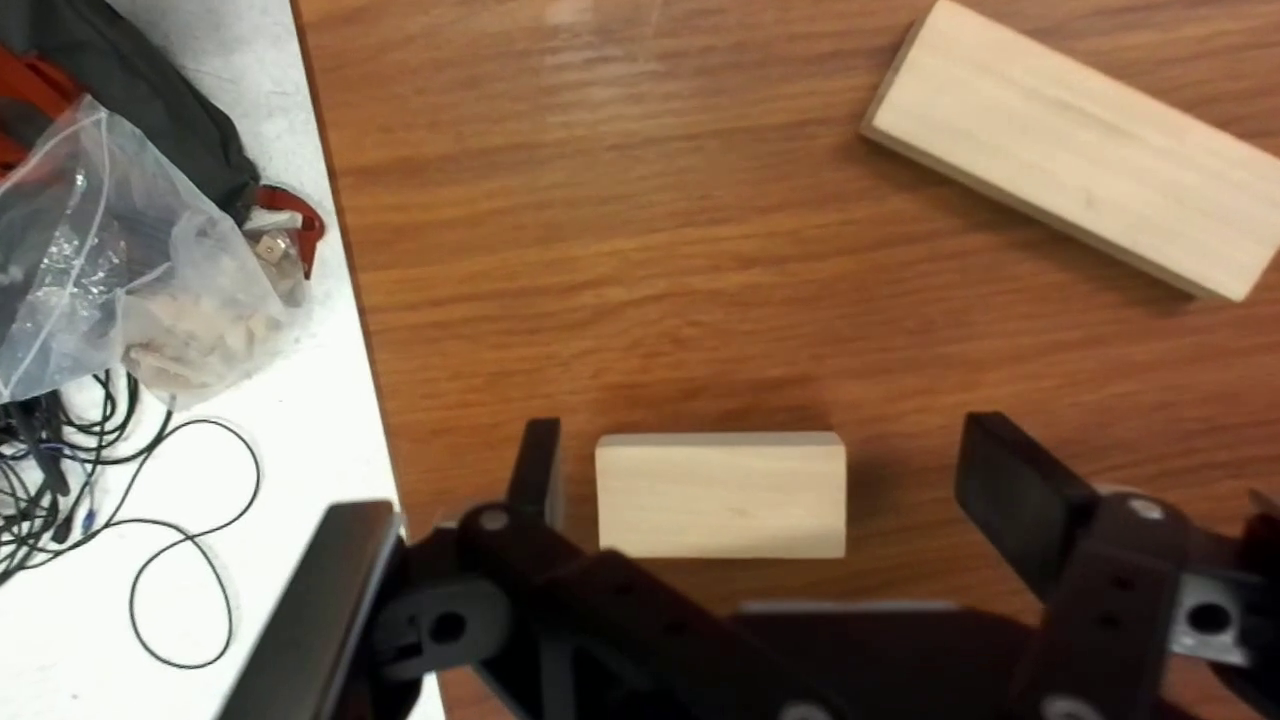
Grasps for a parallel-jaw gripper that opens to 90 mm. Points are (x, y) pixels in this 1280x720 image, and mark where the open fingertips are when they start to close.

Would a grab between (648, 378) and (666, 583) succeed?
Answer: Yes

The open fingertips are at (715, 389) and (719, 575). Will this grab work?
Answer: Yes

